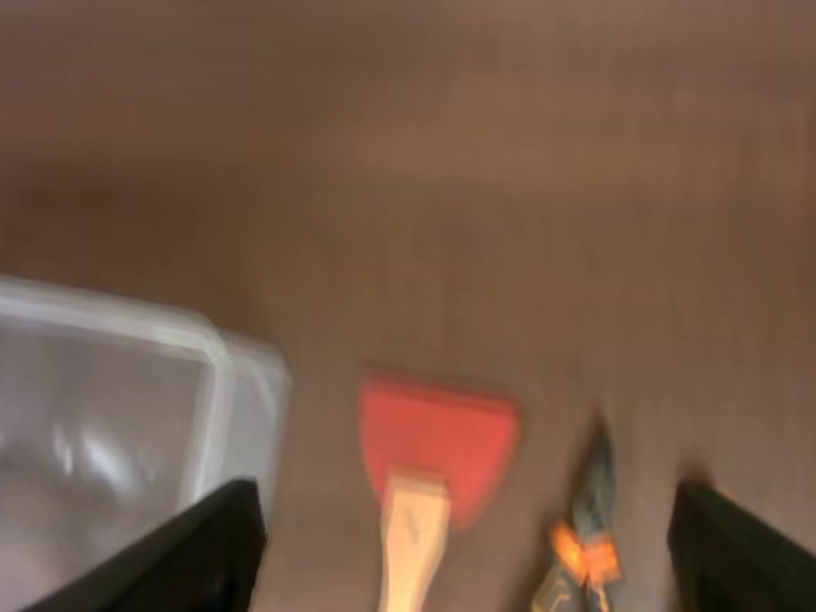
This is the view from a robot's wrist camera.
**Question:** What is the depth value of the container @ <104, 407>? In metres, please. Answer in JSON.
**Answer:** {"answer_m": 0.373}

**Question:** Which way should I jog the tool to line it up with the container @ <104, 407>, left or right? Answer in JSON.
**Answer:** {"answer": "left"}

